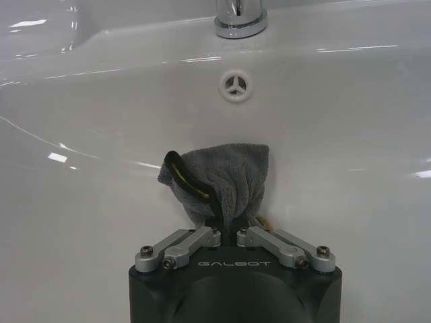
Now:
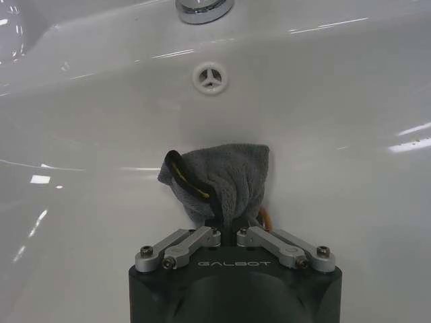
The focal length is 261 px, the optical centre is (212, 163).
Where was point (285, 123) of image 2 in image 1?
[302, 141]
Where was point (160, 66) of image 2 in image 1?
[190, 69]
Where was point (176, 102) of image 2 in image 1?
[199, 106]
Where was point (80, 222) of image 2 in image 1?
[83, 211]
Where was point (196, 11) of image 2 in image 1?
[232, 27]
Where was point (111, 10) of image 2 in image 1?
[155, 23]
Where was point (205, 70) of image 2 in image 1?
[232, 78]
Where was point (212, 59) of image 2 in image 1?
[240, 68]
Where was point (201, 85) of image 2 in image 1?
[225, 92]
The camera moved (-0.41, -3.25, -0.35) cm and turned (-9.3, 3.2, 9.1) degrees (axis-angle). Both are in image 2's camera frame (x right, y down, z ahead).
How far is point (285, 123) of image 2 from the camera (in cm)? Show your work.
Same point in image 1: (302, 141)
Lens distortion: small
Without the rotation = (302, 141) rotated by (9.3, -3.2, -9.1) degrees = (281, 85)
Parallax in y = 85 - 123 = -38 px
Pixels from centre = 85 - 163 = -78 px
Depth = (focal length × move down - pixels from centre × move ahead) / parallax = (261 × (-3.25) - (-78) × (-0.35)) / (-38) = (-848.25 - 27.3) / (-38) = -875.55 / (-38) = 23.0 cm
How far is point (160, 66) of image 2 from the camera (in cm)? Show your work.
Same point in image 1: (190, 69)
Lens distortion: small
Without the rotation = (190, 69) rotated by (9.3, -3.2, -9.1) degrees = (154, 23)
Parallax in y = 23 - 66 = -43 px
Pixels from centre = 23 - 163 = -140 px
Depth = (focal length × move down - pixels from centre × move ahead) / parallax = (261 × (-3.25) - (-140) × (-0.35)) / (-43) = (-848.25 - 49) / (-43) = -897.25 / (-43) = 20.9 cm
